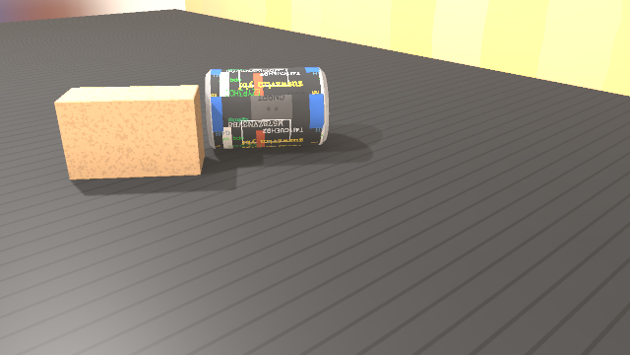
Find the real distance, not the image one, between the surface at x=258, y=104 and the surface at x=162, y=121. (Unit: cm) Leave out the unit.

8.5

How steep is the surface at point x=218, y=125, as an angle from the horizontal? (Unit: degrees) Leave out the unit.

84

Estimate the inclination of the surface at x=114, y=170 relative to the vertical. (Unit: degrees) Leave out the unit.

0

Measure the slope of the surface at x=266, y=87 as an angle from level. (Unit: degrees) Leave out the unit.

43

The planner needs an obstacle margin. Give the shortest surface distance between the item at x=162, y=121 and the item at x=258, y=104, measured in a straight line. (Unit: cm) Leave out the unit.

0.5

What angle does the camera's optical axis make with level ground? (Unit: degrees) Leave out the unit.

24

